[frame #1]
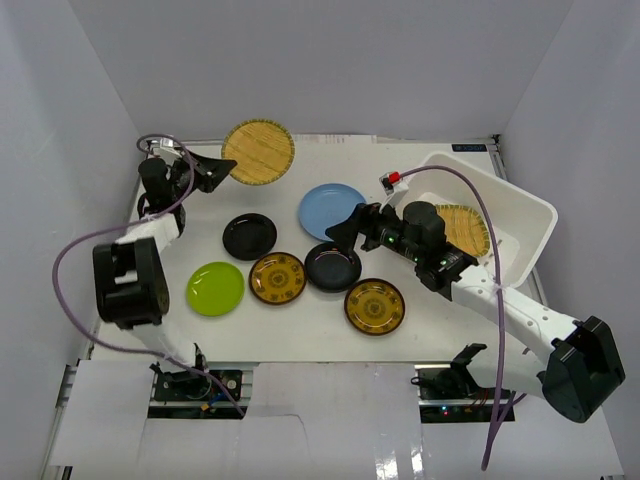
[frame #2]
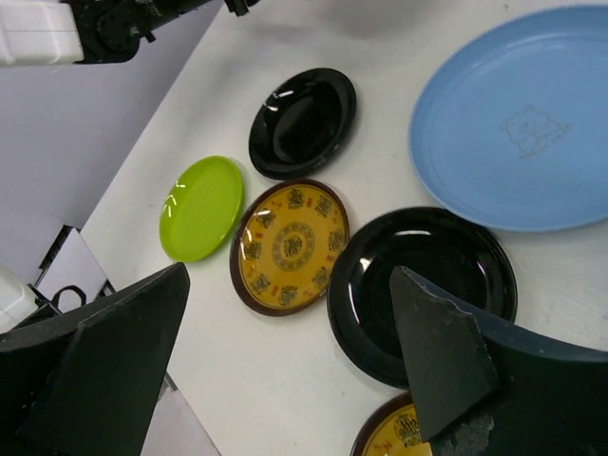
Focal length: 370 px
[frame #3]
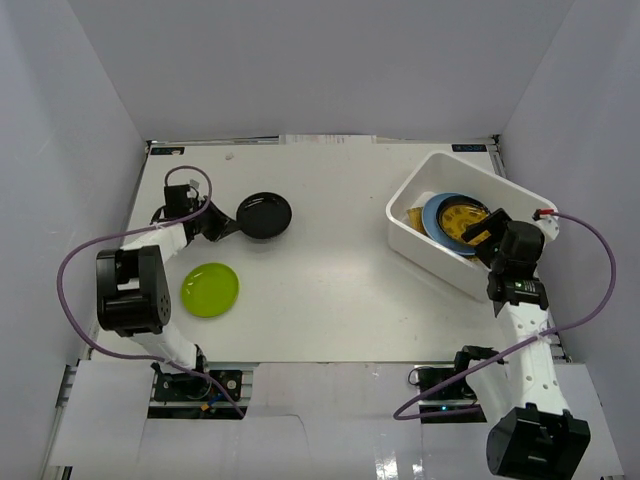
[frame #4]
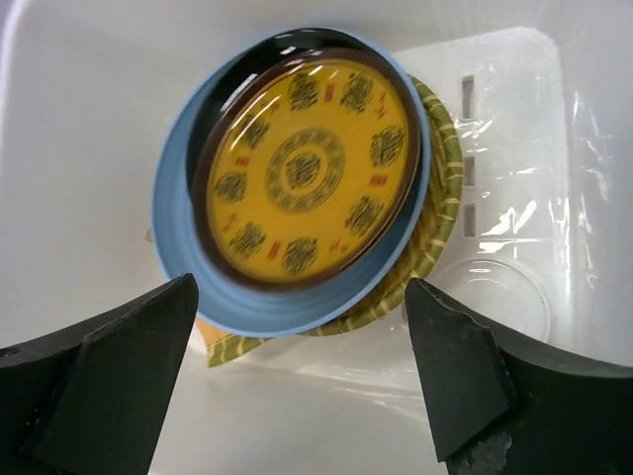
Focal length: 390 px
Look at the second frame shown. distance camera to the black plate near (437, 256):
315 millimetres
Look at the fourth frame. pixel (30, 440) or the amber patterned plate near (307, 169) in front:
Pixel (30, 440)
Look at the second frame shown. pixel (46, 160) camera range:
641 millimetres
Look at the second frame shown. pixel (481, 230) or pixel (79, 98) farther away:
Pixel (79, 98)
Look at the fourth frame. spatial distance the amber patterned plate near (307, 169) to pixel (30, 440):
190 millimetres
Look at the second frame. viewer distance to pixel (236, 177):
480 millimetres
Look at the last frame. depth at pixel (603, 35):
186 millimetres
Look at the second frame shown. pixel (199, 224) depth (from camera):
498 millimetres
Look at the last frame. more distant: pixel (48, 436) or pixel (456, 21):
Pixel (456, 21)
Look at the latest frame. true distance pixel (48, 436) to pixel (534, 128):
255 millimetres
